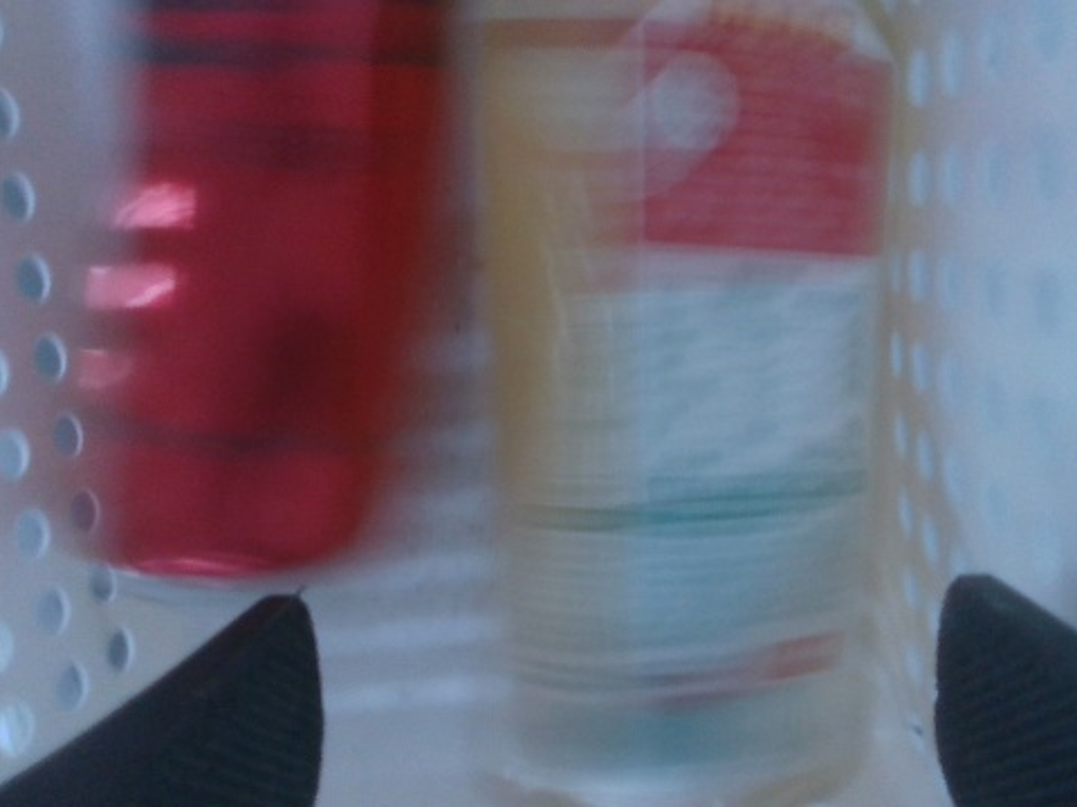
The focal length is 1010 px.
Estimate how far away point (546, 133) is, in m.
0.184
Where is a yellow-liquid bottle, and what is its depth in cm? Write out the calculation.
Pixel: (694, 384)
Endpoints: (499, 403), (869, 403)
Apparent size = 869 - 499 = 370 px
Real size ≈ 7.6 cm
Distance = focal length × real size / apparent size = 1010 × 7.6 / 370 = 20.7 cm
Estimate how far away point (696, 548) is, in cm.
19.5
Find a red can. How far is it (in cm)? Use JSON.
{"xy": [243, 292], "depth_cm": 18.4}
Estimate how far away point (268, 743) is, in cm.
10.3
